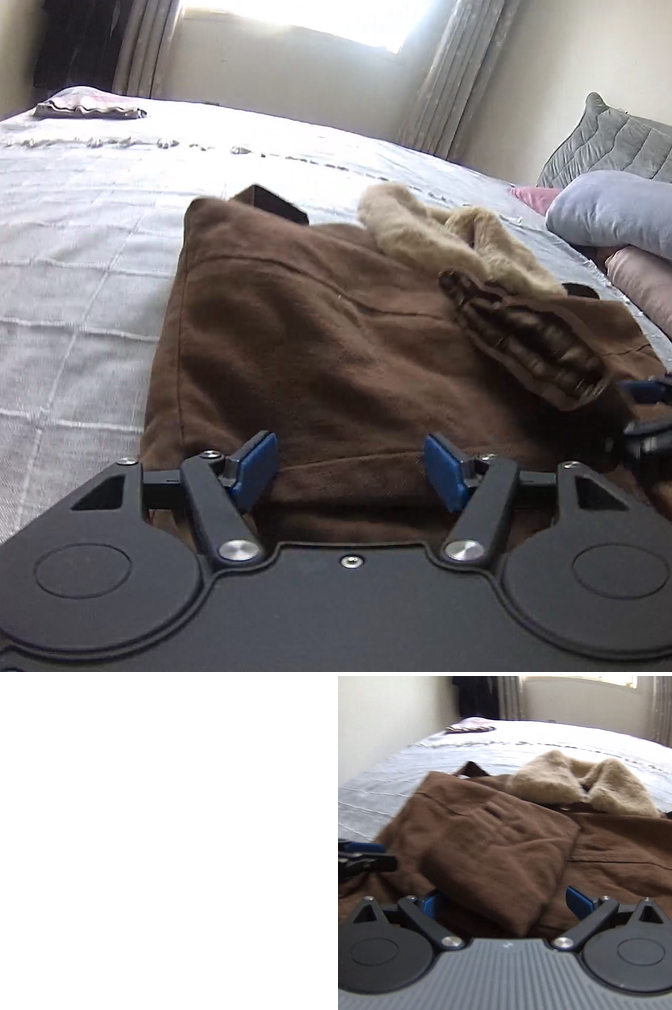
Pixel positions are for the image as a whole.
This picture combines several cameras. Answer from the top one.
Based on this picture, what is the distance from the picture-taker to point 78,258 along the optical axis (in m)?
0.246

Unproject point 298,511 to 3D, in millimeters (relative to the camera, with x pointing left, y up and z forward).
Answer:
(15, -67, 136)

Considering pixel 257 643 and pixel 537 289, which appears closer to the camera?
pixel 257 643

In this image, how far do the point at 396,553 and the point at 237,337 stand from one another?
142 mm

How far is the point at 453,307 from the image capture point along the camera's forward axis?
266 millimetres

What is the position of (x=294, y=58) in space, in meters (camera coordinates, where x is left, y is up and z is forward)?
(0.254, 1.592, 1.767)

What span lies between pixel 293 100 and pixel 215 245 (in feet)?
7.122

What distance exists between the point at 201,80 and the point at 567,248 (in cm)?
202.1

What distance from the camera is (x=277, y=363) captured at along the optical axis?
0.584ft

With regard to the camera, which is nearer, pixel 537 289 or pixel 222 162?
pixel 537 289

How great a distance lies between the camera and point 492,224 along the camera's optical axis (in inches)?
16.78

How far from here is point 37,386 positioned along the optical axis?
156mm

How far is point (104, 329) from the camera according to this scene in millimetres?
203

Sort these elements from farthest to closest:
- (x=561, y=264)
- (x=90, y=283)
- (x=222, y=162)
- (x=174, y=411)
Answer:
(x=561, y=264)
(x=222, y=162)
(x=90, y=283)
(x=174, y=411)

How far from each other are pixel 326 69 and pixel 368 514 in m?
2.361

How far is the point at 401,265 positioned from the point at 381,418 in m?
0.167

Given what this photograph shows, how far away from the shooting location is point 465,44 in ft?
5.598

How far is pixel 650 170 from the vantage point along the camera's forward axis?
3.328ft

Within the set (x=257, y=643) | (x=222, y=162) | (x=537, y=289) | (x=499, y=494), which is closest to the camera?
(x=257, y=643)

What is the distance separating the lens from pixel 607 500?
2.72 inches

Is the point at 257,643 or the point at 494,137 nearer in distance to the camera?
the point at 257,643

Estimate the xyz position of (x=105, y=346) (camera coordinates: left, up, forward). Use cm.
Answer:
(13.4, -0.5, 19.3)

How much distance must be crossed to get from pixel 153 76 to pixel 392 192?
1.951 m
